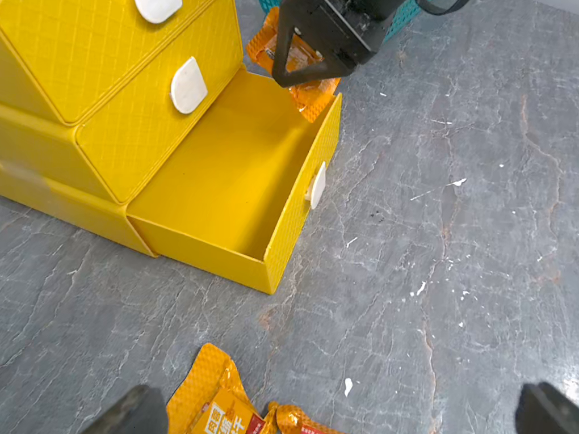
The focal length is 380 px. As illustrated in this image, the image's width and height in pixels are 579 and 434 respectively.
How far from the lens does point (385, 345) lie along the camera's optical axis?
0.306 metres

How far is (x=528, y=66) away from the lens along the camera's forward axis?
18.55 inches

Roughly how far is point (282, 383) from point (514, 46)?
51.5 centimetres

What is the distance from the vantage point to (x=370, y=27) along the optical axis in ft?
0.796

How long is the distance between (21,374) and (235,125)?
0.275m

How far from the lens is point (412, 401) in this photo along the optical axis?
0.929 ft

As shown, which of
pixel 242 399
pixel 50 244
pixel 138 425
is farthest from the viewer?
pixel 50 244

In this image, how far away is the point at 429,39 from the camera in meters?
0.516

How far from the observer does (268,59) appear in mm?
324

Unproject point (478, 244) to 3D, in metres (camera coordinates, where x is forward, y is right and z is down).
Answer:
(0.341, 0.180, 0.024)

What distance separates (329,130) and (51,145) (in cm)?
21.9

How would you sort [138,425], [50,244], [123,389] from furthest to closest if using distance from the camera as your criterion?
[50,244]
[123,389]
[138,425]

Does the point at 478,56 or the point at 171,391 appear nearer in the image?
the point at 171,391

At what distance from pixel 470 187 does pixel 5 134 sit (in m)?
0.389

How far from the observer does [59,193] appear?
320 mm

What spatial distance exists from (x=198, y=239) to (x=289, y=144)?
0.167 meters

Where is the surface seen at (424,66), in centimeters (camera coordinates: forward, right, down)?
(48.6, 18.5, -19.4)

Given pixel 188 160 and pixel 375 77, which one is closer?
pixel 188 160

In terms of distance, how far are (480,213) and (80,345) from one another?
14.43 inches

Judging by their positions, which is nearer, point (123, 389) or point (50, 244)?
point (123, 389)

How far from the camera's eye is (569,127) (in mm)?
407

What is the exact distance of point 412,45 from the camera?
512 mm

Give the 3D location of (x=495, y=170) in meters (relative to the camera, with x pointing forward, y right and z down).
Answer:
(0.384, 0.224, -0.047)
